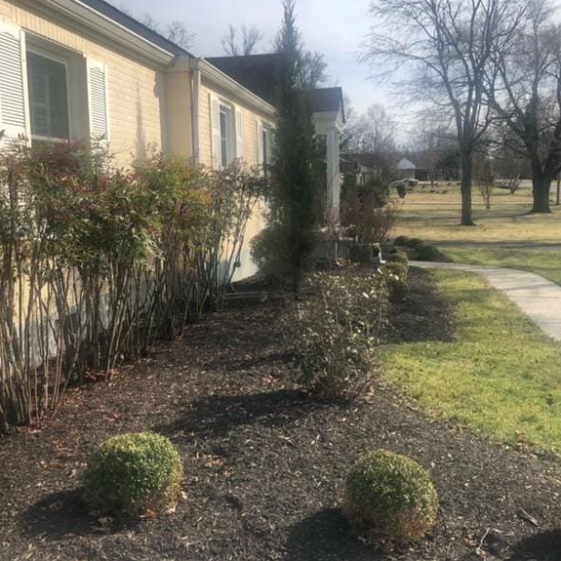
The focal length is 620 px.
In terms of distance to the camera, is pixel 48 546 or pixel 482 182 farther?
pixel 482 182

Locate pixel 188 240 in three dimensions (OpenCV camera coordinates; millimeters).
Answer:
(-976, -426, 6590)

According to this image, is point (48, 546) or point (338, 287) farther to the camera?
point (338, 287)

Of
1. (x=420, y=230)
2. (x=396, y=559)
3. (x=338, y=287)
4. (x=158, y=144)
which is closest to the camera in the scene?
(x=396, y=559)

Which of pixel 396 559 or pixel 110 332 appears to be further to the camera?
pixel 110 332

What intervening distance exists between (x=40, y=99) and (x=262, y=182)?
11.1ft

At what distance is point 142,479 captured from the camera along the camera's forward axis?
295 centimetres

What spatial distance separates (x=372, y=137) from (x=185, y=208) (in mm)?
61386

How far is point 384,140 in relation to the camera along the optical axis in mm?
64912

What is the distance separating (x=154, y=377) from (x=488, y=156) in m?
34.6

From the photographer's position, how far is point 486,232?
77.8 feet

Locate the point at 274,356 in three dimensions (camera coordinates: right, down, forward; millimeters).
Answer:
(-56, 715, 5856)

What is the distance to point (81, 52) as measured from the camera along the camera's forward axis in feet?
20.8

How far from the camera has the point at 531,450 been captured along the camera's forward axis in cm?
394

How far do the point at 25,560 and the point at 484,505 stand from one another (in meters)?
2.18

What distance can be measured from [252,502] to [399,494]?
771mm

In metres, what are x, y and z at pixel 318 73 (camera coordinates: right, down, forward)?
(0.70, -3.79, 11.35)

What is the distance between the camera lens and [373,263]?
1282 centimetres

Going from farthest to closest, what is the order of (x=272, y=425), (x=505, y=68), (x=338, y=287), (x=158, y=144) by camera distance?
(x=505, y=68) > (x=158, y=144) > (x=338, y=287) > (x=272, y=425)

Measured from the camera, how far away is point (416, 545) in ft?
9.29

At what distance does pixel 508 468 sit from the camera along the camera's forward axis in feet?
11.9

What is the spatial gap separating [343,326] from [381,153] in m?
52.5

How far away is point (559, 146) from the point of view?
113 ft
